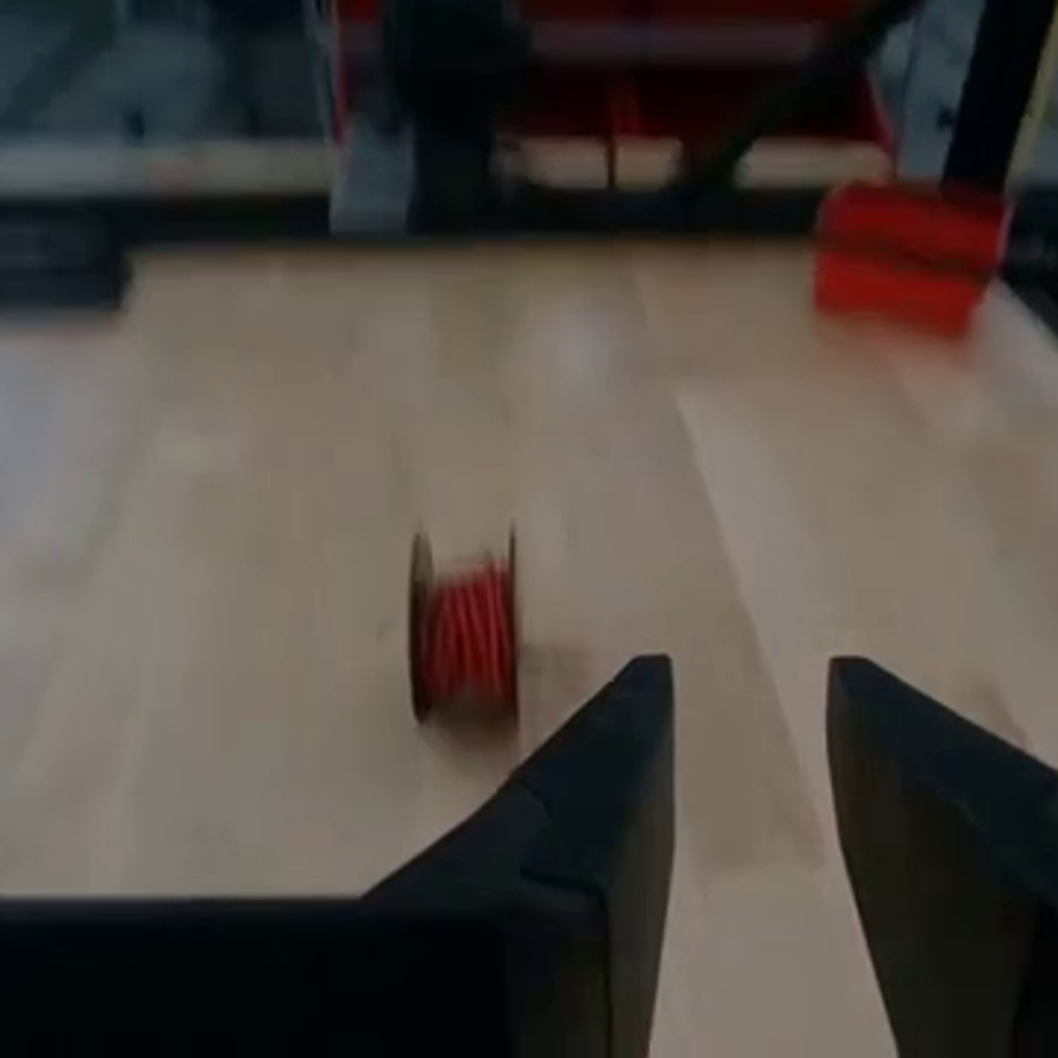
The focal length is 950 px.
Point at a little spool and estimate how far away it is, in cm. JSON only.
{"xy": [468, 630], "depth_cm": 32.2}
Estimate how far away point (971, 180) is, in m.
0.665
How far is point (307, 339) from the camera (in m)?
0.534
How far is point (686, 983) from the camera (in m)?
0.273
